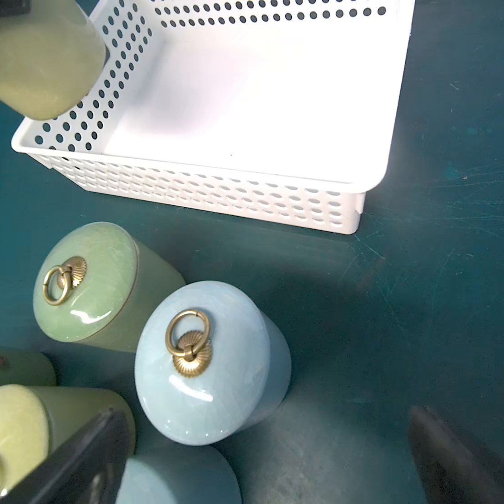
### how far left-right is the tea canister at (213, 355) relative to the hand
2.7 centimetres left to line up with the tea canister at (213, 355).

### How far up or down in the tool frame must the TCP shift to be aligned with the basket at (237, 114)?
The TCP, moving up or down in the gripper frame to center on the basket at (237, 114), needs to go 7.0 centimetres up.

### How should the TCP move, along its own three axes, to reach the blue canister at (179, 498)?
The hand-frame displacement from the fingertips to the blue canister at (179, 498) is 4.2 centimetres left, 8.0 centimetres down and 2.3 centimetres forward.

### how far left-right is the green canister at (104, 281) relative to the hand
10.7 centimetres left to line up with the green canister at (104, 281).

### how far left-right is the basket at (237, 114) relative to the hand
3.2 centimetres left to line up with the basket at (237, 114).

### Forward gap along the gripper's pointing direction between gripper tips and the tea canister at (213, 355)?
Close to 6.1 centimetres.

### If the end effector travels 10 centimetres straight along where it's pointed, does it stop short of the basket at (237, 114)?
yep

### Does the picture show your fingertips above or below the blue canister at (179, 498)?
In the picture, the fingertips are above the blue canister at (179, 498).

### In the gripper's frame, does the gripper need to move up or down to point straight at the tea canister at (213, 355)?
In gripper coordinates, pointing straight at the tea canister at (213, 355) requires the gripper to move down.

